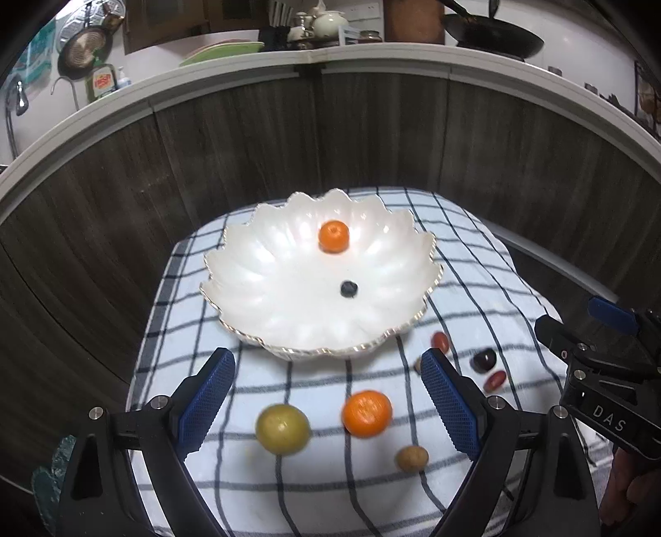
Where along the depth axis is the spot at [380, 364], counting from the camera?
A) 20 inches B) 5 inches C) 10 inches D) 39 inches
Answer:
C) 10 inches
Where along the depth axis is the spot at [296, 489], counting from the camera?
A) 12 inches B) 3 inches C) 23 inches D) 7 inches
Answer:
D) 7 inches
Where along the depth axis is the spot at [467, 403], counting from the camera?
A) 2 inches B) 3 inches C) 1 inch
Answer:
B) 3 inches
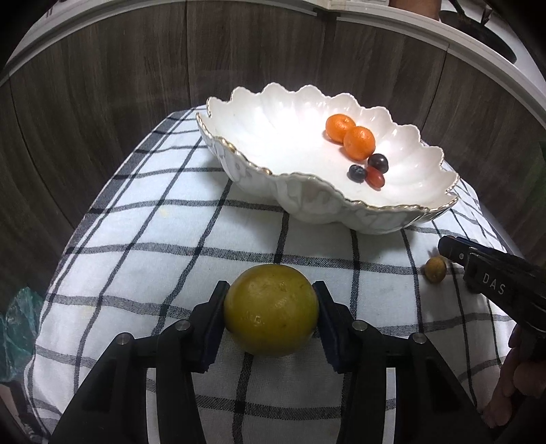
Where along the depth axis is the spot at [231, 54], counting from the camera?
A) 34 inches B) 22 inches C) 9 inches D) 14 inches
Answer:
D) 14 inches
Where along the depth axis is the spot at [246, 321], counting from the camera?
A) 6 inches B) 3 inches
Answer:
B) 3 inches
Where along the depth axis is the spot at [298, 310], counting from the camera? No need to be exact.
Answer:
3 inches.
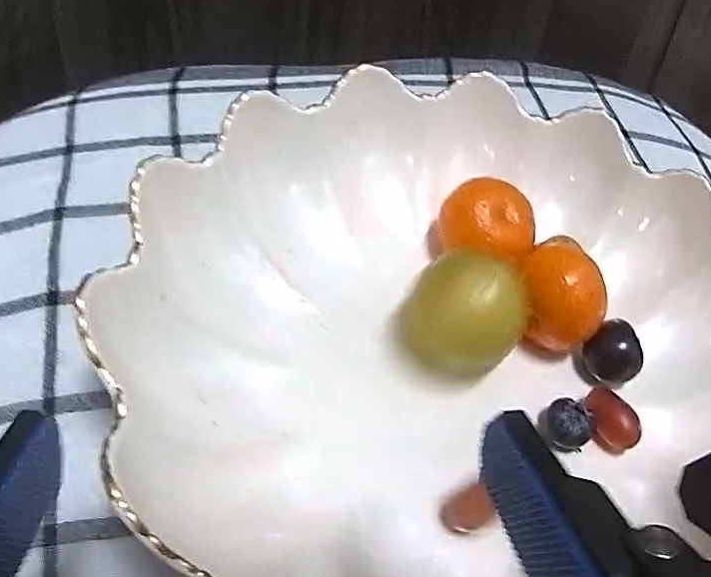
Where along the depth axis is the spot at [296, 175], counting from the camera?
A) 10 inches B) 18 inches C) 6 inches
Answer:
A) 10 inches
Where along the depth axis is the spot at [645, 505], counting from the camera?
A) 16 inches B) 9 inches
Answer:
B) 9 inches
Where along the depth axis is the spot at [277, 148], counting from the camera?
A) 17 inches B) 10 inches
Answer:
B) 10 inches
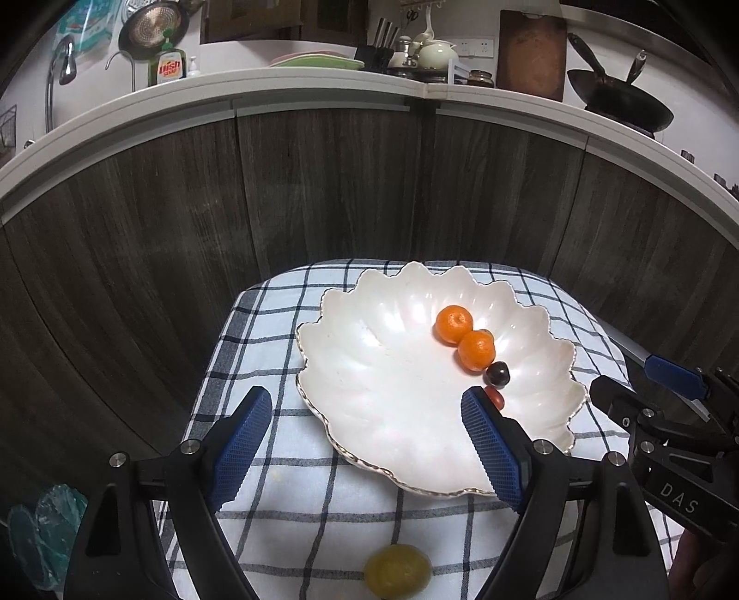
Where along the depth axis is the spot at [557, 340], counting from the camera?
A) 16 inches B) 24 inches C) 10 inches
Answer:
C) 10 inches
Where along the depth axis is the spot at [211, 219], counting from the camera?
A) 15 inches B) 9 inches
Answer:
A) 15 inches
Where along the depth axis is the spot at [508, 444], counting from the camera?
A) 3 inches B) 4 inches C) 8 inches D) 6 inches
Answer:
A) 3 inches
